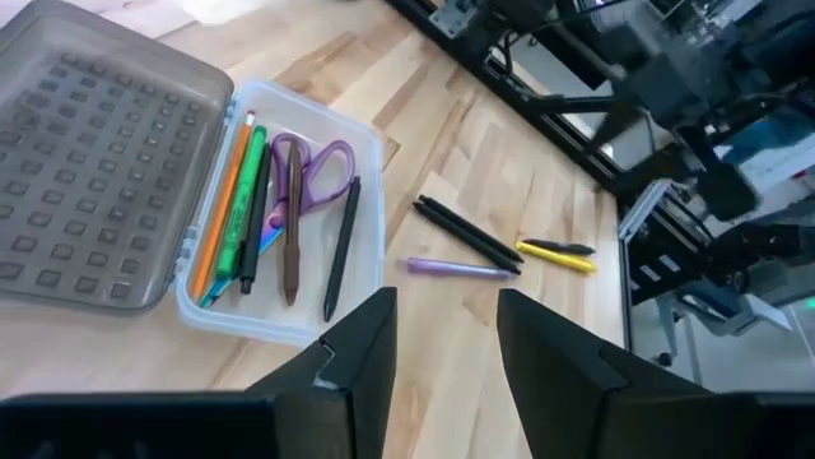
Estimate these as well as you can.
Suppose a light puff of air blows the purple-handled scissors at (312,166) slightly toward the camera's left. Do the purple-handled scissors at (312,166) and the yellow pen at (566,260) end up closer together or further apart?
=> further apart
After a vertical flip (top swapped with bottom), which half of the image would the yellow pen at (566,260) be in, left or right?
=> right
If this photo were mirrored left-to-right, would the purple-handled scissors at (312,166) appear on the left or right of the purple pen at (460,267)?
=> right
